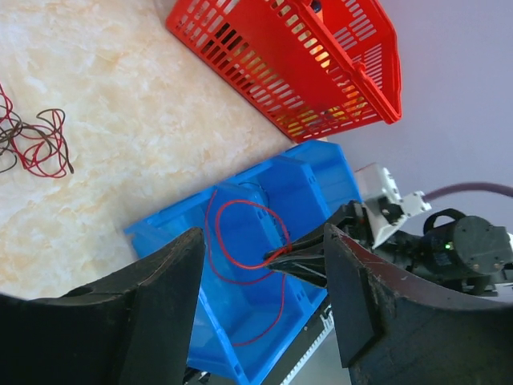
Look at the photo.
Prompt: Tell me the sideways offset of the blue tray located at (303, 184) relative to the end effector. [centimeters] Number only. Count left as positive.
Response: -7.3

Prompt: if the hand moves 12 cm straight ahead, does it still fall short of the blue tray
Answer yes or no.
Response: Yes.

